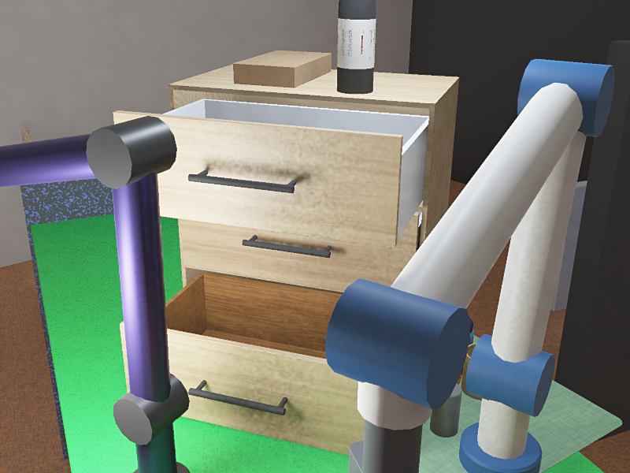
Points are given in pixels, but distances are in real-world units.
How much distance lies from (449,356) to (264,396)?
1.729ft

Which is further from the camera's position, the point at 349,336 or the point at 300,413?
the point at 300,413

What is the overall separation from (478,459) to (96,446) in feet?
1.928

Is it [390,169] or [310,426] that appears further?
[310,426]

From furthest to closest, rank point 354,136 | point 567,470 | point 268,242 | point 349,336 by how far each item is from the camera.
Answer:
point 268,242 → point 567,470 → point 354,136 → point 349,336

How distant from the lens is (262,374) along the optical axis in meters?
1.048

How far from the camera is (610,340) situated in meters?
2.209

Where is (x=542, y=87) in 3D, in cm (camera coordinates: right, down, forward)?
(29.4, -19.2, 88.5)

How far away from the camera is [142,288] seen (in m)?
0.822

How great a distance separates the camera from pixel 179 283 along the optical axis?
1.620 metres

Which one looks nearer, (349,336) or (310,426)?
(349,336)

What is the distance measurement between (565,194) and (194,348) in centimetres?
59.1

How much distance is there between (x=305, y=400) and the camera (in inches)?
40.92

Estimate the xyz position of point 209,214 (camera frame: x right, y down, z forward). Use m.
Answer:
(-0.158, -0.034, 1.025)

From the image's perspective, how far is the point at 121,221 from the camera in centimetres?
79.0

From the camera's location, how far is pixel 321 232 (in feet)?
3.198

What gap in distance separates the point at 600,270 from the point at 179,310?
136.6cm

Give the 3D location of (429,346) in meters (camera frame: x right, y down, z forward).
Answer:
(0.093, 0.089, 0.559)

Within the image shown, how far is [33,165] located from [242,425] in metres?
0.522

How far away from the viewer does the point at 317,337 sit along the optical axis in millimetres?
1316

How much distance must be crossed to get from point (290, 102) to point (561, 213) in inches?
26.06

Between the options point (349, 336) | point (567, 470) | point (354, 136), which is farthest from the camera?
point (567, 470)

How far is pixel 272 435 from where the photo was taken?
42.71 inches
